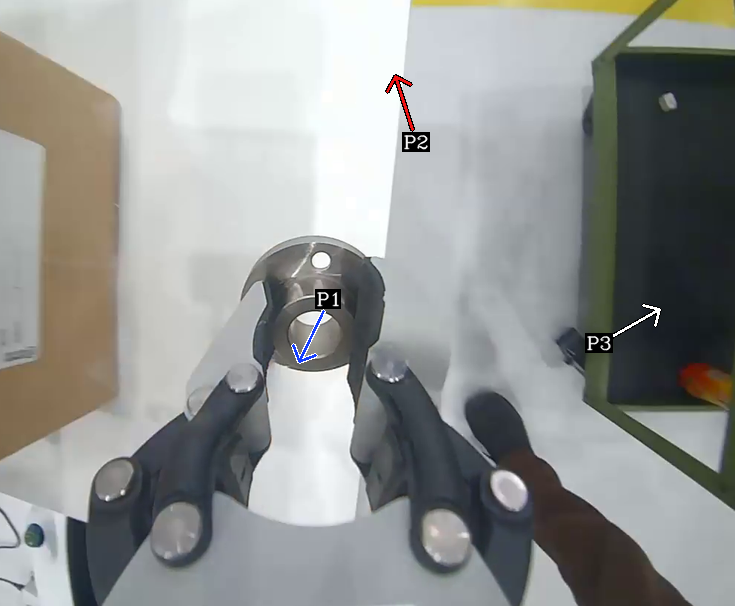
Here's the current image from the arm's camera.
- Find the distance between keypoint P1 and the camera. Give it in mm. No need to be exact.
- 134 mm
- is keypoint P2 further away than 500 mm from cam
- no
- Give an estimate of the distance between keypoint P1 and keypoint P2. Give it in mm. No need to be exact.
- 196 mm
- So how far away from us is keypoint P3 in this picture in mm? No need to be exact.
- 723 mm
